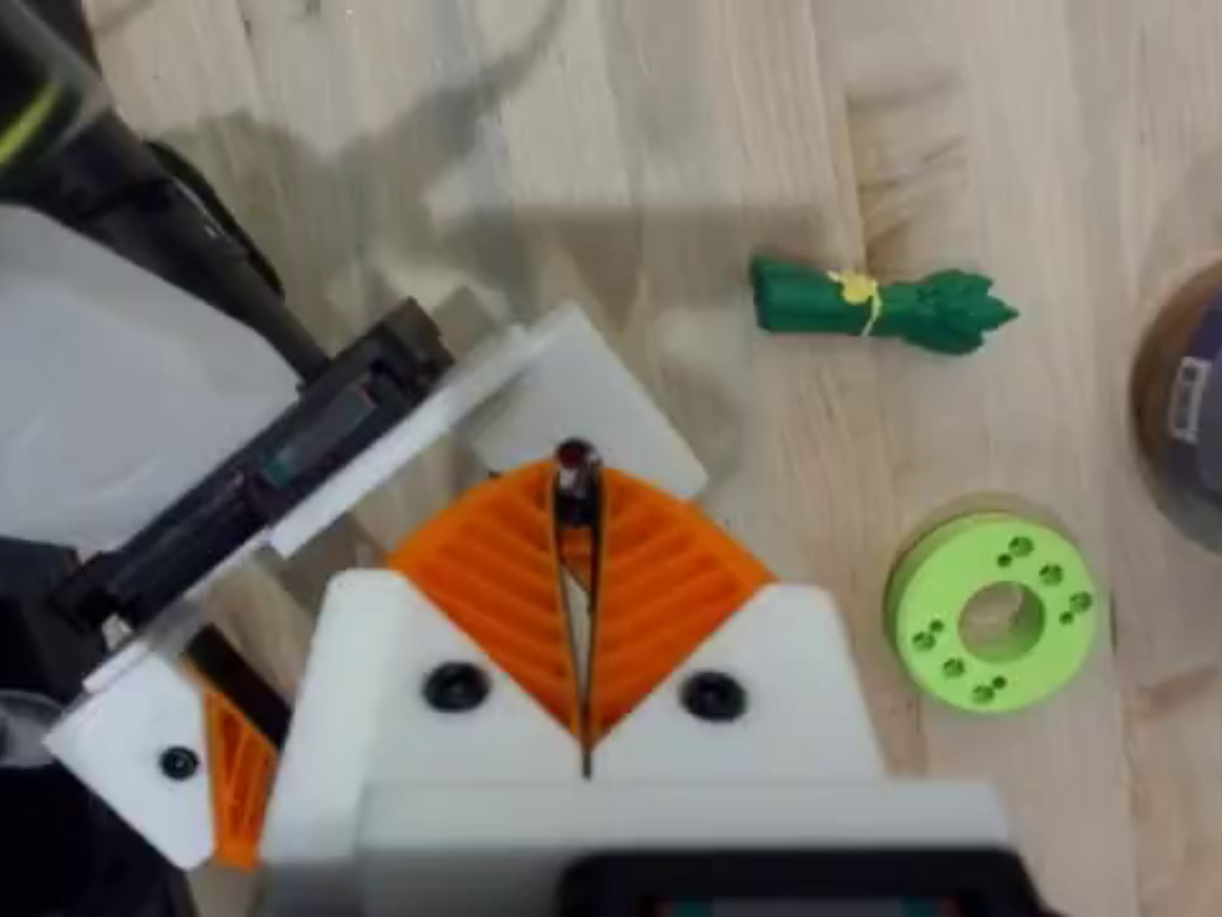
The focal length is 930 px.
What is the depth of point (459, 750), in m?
0.114
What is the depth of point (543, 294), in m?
0.389
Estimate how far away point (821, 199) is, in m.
0.383
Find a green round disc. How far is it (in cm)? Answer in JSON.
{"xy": [994, 556], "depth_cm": 39.4}
